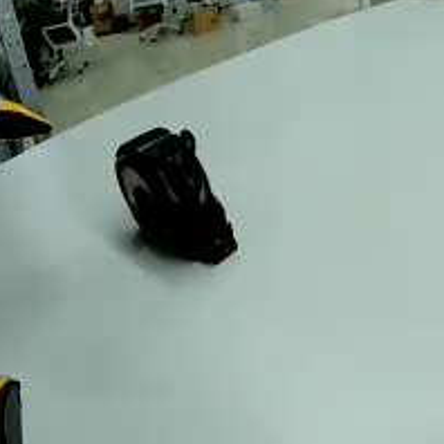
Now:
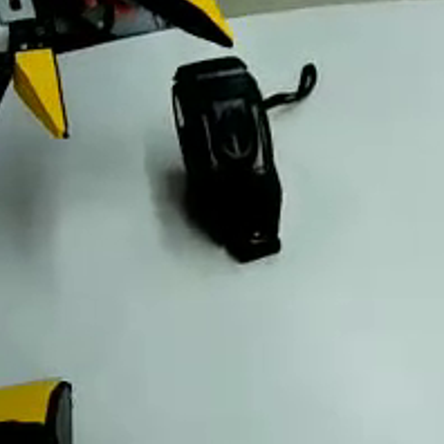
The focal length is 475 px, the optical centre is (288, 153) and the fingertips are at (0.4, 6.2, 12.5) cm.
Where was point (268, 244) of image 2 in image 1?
[229, 245]
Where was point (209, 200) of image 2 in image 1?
[177, 230]
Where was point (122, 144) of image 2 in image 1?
[76, 230]
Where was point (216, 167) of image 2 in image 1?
[178, 202]
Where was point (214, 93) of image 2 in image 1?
[160, 153]
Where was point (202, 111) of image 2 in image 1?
[157, 167]
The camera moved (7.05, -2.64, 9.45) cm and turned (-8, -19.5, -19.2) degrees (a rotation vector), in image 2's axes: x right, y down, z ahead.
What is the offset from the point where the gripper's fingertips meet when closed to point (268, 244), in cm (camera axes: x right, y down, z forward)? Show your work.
Same point in image 1: (229, 245)
Lens distortion: small
With the camera's turn undone = (229, 245) rotated by (8, 19.5, 19.2) degrees = (373, 181)
Shift in x = 373 - 268 = 105 px
Pixels from centre = 373 - 288 = 85 px
Depth = (focal length * move right - pixels from centre * move ahead) / shift = (475 * 7.05 - 85 * 9.45) / 105 = (3348.75 - 803.25) / 105 = 2545.5 / 105 = 24.2 cm
Right of the camera = (x - centre x) * depth / focal length = (268 - 288) * 24.2 / 475 = -1.0 cm
Down from the camera = (y - centre y) * depth / focal length = (244 - 153) * 24.2 / 475 = 4.6 cm
Offset = (right, down, depth) - fingertips = (-1.0, 4.6, 24.2) - (0.4, 6.2, 12.5) = (-1.4, -1.6, 11.7) cm
Between the fingers? no
